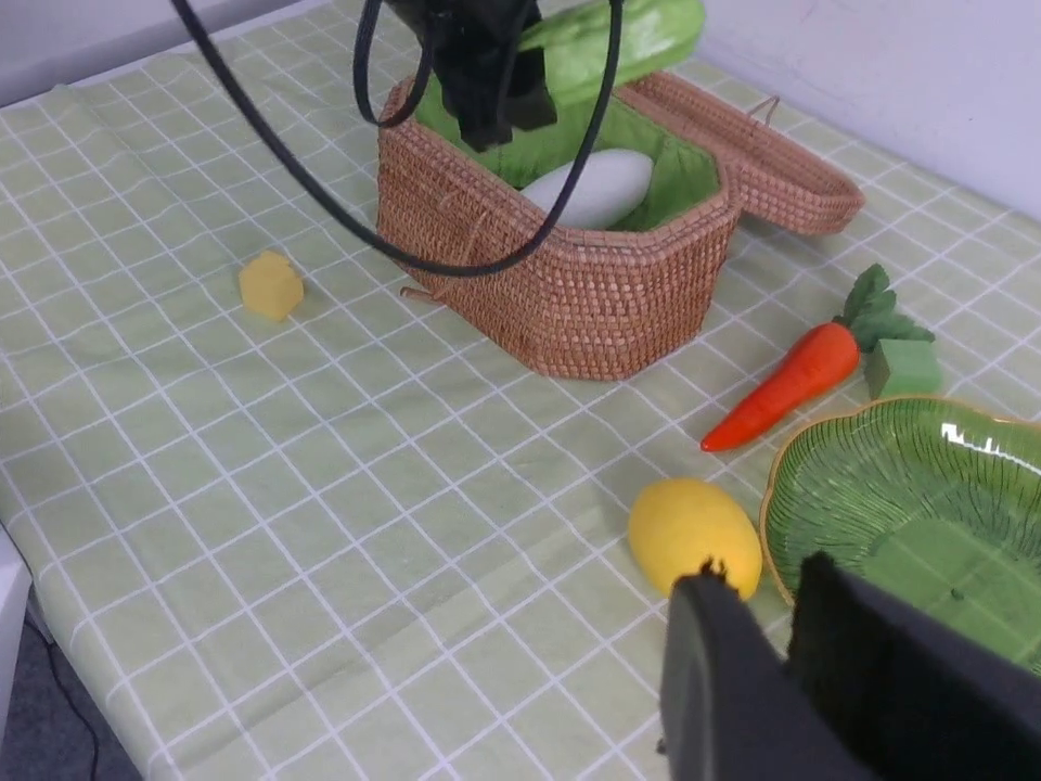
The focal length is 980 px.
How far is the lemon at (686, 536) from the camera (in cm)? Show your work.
Real size ≈ 7.2 cm
Edge pixels: (627, 535), (758, 539)
Size in the image = √((758 − 627)² + (539 − 535)²) = 131 px
Depth = focal length × real size / size in the image = 980 × 7.2 / 131 = 53.9 cm
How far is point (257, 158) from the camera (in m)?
0.914
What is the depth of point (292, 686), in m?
0.555
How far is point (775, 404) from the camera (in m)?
0.664
